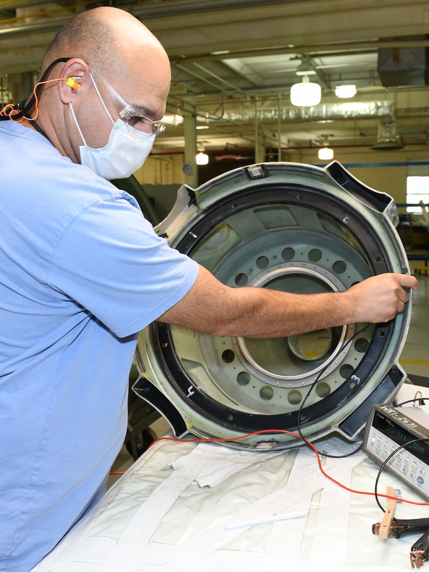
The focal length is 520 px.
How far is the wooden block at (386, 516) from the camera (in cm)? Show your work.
Edges: (393, 487), (380, 539)
True span ≈ 10.2 cm
Span in pixels = √((393 − 380)² + (539 − 487)²) = 54 px
Depth = focal length × true span / span in pixels = 520 × 10.2 / 54 = 98.2 cm
